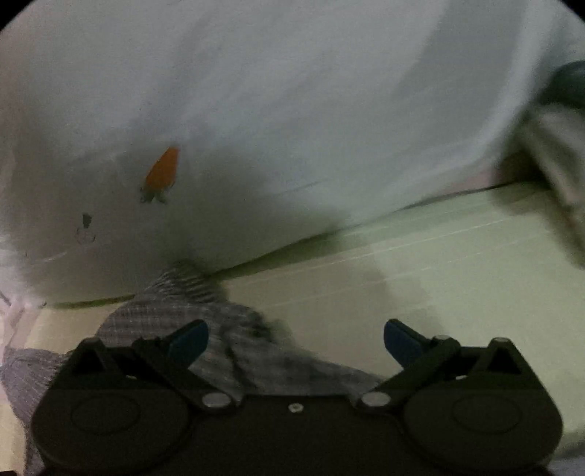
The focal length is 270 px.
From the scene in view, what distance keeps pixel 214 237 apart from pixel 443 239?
0.284m

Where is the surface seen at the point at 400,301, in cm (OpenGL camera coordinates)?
(10.5, -4.6, -26.3)

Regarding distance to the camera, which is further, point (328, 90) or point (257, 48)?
point (328, 90)

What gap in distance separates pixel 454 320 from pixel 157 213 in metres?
0.325

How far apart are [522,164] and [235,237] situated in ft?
1.624

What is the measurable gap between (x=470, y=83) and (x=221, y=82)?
0.862 feet

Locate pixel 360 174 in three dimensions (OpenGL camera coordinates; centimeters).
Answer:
(7.0, 9.1, -29.0)

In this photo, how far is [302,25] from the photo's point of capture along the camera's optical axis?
148 millimetres

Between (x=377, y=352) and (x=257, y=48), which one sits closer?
(x=257, y=48)

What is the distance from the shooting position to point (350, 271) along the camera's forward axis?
31.3 centimetres

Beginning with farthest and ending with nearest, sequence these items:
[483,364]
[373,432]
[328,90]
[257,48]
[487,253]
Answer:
[487,253]
[328,90]
[257,48]
[483,364]
[373,432]

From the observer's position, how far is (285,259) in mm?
355

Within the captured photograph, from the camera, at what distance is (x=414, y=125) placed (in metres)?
0.248

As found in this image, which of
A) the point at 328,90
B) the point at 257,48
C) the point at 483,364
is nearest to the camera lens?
the point at 483,364

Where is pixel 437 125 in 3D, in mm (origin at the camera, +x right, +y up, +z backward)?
(159, 148, -255)

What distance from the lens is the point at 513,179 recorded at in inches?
13.97

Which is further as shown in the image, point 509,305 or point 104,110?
point 509,305

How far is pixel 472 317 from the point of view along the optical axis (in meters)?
0.223

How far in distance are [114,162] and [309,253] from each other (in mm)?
252

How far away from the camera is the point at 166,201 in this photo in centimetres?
25.6

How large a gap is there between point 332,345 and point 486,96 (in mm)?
345

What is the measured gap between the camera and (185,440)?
0.136ft

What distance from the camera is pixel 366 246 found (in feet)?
1.097
